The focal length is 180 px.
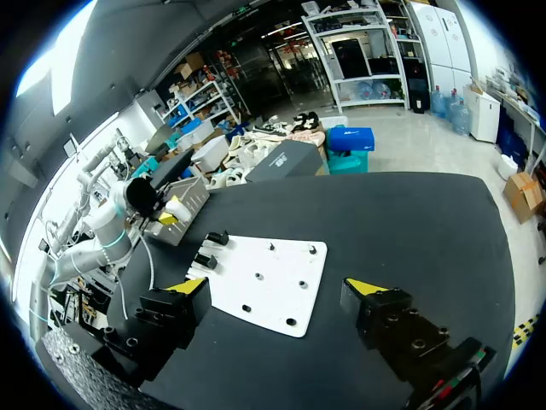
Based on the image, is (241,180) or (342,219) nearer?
(342,219)

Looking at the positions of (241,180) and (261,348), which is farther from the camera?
(241,180)

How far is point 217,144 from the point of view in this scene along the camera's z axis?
173.7cm

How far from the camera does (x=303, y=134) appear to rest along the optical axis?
1.034 meters

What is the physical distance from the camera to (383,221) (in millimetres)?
275

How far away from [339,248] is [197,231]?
0.392m

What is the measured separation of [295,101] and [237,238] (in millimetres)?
4358

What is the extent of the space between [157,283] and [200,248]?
0.192m

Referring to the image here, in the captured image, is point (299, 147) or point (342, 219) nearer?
point (342, 219)

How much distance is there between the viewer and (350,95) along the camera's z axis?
2325 mm

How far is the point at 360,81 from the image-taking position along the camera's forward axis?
6.724 feet

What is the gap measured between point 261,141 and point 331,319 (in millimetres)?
1078

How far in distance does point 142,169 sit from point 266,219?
2079 millimetres

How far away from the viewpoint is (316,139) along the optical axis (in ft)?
3.208

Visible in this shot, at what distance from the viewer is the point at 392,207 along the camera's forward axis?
28.4 cm

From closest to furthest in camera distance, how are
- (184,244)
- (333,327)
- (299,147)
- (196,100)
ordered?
(333,327), (184,244), (299,147), (196,100)

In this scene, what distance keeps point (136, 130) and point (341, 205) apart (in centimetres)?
517.7

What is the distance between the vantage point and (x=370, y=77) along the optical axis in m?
1.785

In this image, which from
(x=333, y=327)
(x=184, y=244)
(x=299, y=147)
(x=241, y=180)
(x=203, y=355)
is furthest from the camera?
(x=241, y=180)

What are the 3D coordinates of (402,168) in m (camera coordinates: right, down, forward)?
(1.124, -0.411, 1.291)

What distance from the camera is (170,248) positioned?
49.3 cm

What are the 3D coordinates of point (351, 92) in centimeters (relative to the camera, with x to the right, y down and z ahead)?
(122.4, -200.8, 228.4)

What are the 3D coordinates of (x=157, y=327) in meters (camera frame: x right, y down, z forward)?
(-0.048, 0.045, 0.050)
